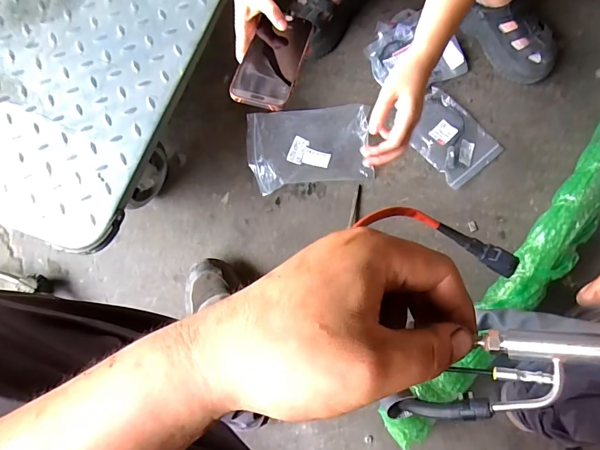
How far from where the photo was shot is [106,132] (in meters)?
0.61

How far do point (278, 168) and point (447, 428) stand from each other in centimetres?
53.7

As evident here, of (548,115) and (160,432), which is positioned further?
(548,115)

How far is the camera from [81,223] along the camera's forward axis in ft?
1.89

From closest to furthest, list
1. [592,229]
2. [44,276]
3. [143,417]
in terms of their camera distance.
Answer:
[143,417], [592,229], [44,276]

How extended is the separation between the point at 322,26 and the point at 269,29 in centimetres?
25.1

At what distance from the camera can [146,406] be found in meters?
0.16

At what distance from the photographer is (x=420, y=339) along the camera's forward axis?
7.17 inches

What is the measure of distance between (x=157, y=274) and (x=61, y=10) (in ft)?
1.49

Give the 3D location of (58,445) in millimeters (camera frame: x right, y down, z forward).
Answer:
(-91, 84, 161)

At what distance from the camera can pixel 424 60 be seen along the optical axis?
19.62 inches

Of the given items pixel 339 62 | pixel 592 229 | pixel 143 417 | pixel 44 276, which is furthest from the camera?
pixel 339 62

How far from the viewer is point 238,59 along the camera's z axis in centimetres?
57.4

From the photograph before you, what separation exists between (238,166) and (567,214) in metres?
0.59

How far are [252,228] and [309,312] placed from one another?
59.3cm

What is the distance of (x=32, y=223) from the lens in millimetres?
584

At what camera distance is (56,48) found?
2.159 feet

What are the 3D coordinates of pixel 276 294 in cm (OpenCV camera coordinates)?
(-1.0, 3.1, 18.0)

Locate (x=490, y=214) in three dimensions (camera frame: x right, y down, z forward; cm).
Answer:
(36.0, -2.0, 72.3)

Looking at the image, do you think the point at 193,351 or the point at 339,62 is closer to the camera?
the point at 193,351

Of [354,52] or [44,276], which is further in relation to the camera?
[354,52]

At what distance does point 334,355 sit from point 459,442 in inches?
24.91

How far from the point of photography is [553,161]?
0.74 m
